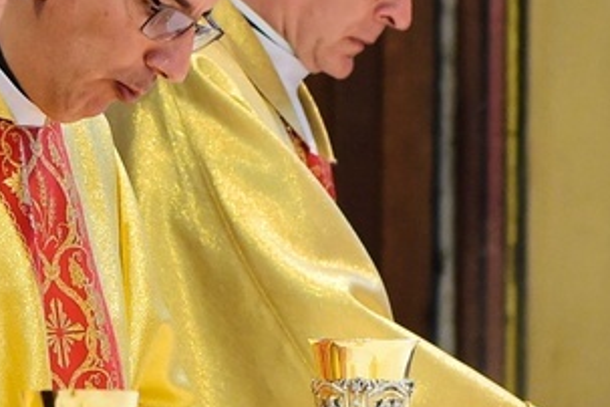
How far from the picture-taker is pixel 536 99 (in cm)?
1106

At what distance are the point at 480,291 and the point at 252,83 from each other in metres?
3.09

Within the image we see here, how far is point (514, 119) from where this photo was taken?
11.1m

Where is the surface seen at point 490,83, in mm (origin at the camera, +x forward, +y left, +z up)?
(11080, -402, 260)

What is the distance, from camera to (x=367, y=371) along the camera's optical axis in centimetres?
532

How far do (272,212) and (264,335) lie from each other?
0.20m

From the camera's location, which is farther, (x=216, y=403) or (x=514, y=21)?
(x=514, y=21)

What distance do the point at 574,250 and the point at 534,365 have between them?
0.26 m

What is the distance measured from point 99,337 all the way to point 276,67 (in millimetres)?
1208

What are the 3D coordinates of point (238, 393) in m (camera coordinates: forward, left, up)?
(7.61, 0.10, -0.28)

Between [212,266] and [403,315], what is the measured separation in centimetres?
342

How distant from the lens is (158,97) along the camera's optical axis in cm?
779

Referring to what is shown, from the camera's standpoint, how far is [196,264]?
7.73 m

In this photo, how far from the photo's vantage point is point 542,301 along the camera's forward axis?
1095 centimetres

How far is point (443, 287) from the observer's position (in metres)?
11.0

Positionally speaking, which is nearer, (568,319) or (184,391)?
(184,391)

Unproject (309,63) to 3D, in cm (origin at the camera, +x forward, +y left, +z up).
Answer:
(813, -1, 22)

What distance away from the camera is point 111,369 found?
6910 mm

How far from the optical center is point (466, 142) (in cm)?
1106

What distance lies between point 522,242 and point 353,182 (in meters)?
0.39
